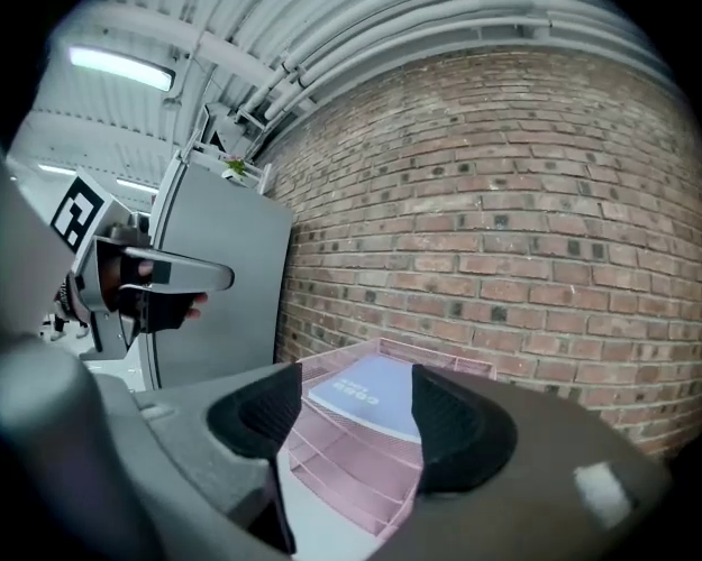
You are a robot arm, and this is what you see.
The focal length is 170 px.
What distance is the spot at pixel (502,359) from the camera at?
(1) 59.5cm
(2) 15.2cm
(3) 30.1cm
3
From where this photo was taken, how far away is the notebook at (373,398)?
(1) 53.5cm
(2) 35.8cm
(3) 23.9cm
3
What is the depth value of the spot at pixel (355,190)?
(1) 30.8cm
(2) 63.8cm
2
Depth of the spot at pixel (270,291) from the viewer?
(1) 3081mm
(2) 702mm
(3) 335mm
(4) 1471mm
2
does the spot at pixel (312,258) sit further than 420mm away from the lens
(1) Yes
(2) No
1
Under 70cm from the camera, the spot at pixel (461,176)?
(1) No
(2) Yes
2
